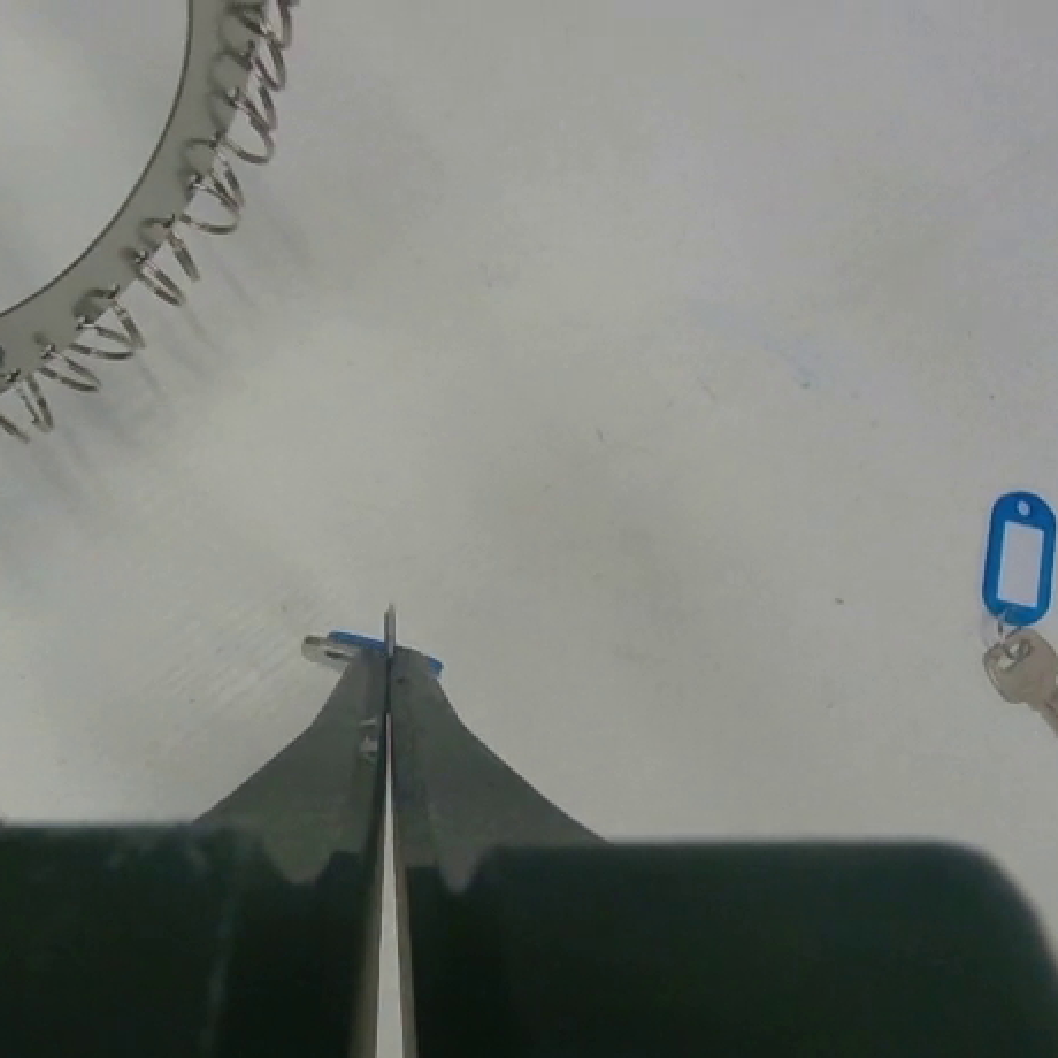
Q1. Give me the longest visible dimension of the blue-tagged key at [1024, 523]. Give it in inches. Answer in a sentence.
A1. The longest side of the blue-tagged key at [1024, 523] is approximately 1.9 in.

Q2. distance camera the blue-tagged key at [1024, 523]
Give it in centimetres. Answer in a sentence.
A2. The blue-tagged key at [1024, 523] has a depth from the camera of 31.6 cm.

